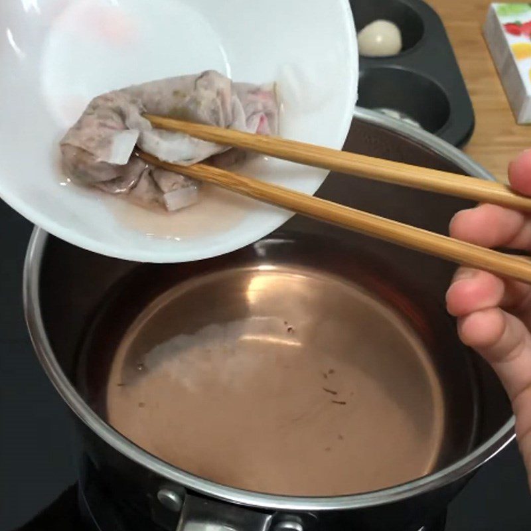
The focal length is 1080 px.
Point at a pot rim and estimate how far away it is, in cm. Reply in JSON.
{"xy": [235, 492], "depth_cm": 44.9}
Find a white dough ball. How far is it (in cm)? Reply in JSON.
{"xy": [379, 39], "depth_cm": 70.6}
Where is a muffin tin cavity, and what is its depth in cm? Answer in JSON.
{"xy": [405, 95], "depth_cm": 69.1}
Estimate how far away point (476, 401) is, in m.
0.604
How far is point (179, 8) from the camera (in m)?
0.558
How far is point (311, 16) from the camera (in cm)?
53.0
